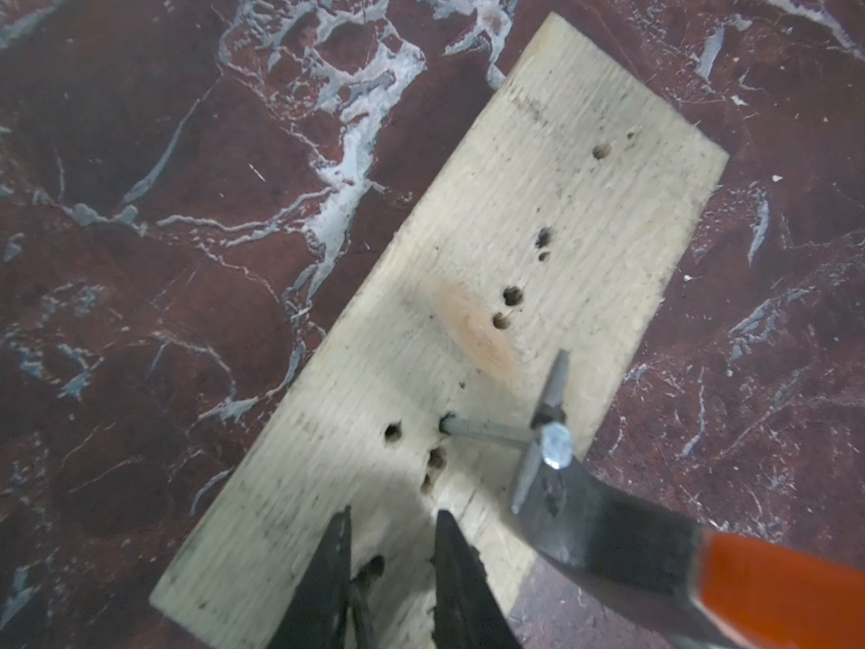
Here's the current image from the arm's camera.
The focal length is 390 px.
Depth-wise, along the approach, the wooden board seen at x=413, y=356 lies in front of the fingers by 2.9 cm.
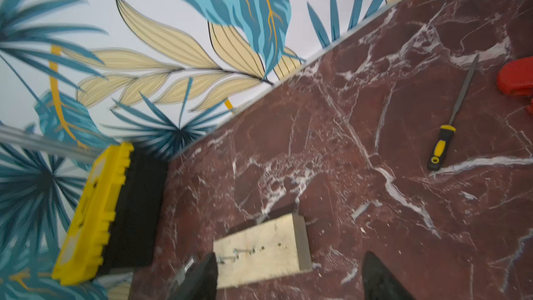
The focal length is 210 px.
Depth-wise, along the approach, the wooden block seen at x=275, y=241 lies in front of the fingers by 18.0 cm.
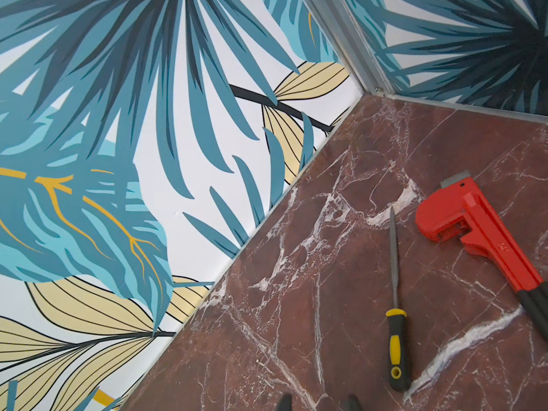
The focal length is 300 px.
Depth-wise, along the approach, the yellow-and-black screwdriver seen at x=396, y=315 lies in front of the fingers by 14.3 cm.
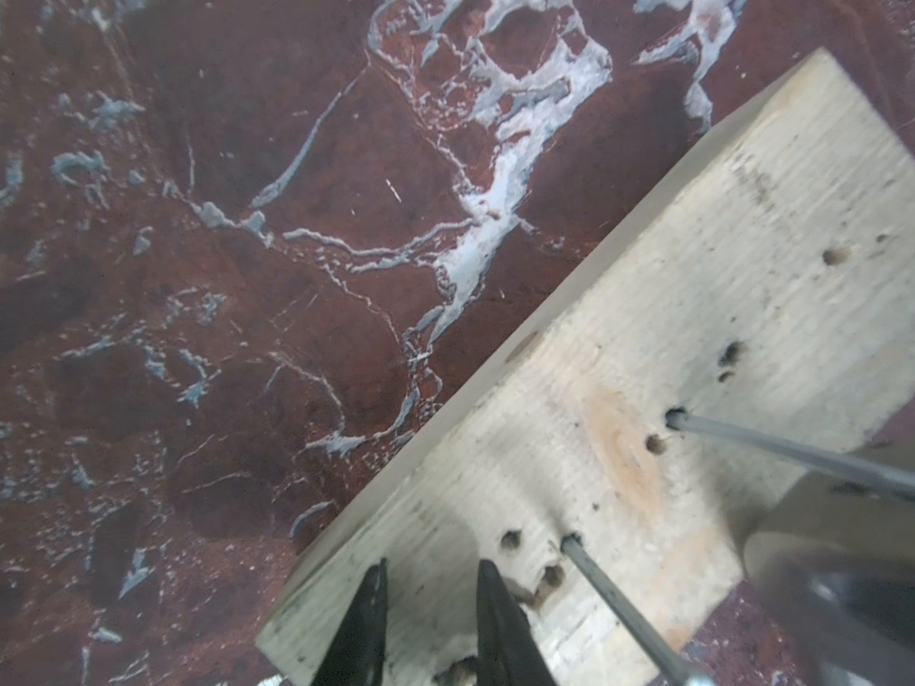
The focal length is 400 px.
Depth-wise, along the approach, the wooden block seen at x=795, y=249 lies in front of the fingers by 4.0 cm.
